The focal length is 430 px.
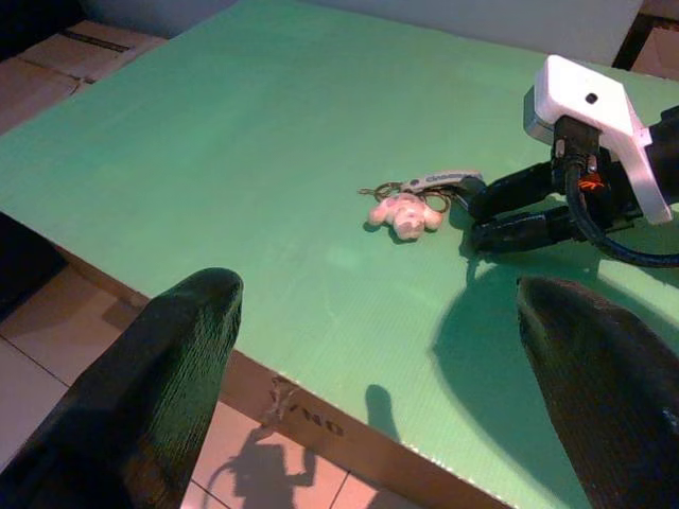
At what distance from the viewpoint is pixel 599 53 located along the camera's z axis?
0.47 m

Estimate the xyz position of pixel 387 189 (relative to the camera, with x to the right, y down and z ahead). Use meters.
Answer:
(0.033, -0.058, 0.349)

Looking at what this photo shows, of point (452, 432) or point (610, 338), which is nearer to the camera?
point (610, 338)

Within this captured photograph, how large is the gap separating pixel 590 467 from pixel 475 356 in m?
0.19

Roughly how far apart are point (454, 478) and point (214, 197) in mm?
261

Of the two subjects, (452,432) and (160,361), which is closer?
(160,361)

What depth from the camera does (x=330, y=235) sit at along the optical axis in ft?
1.05

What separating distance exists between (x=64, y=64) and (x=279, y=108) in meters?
0.52

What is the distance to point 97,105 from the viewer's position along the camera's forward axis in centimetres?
42.8

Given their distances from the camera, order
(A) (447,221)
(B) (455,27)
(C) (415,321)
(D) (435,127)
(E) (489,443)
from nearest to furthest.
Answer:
(E) (489,443) → (C) (415,321) → (A) (447,221) → (D) (435,127) → (B) (455,27)

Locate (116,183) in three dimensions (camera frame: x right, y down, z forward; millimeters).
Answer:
(-193, -65, 358)

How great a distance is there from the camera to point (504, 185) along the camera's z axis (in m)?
0.30

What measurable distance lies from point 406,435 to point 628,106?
205 millimetres

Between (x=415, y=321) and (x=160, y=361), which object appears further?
(x=415, y=321)

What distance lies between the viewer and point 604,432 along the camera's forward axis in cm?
7.0

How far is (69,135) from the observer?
399mm

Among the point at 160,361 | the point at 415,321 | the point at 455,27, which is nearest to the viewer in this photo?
the point at 160,361

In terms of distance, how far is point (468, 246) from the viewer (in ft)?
1.03

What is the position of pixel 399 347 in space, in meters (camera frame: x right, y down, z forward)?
(0.032, 0.053, 0.266)

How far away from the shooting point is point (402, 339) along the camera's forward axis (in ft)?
0.88

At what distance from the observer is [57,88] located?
0.66m

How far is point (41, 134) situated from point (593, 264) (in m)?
0.48

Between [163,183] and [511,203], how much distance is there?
10.78 inches
